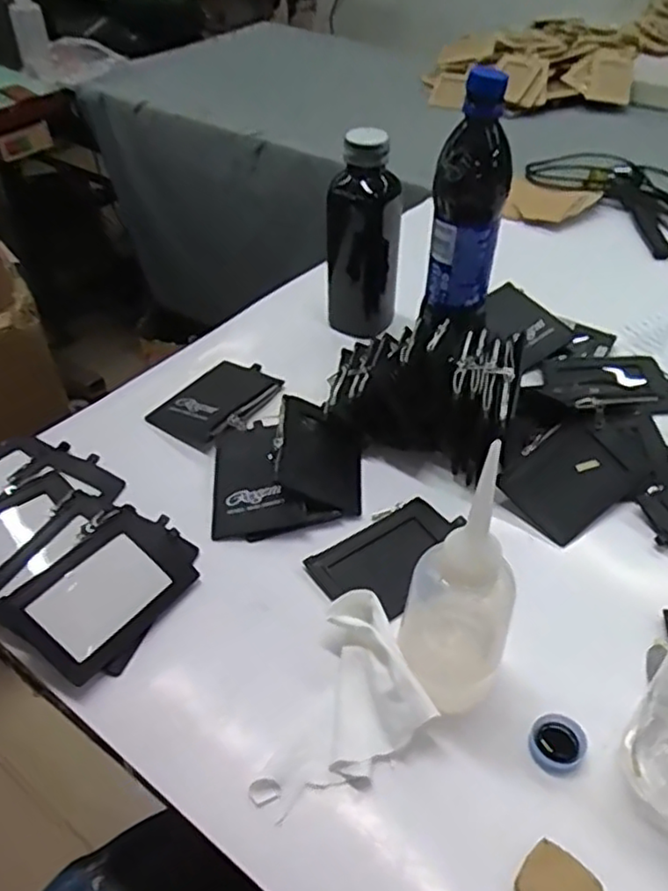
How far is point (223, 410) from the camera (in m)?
0.589
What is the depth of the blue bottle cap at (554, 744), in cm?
38.6
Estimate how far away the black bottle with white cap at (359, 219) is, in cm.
64.3
